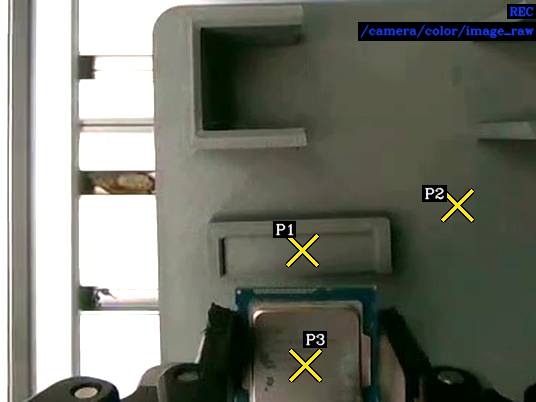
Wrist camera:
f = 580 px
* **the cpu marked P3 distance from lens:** 142 mm
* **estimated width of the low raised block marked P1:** 19 mm
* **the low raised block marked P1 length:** 56 mm
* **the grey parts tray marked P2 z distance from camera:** 193 mm
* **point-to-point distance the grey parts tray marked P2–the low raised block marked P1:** 55 mm
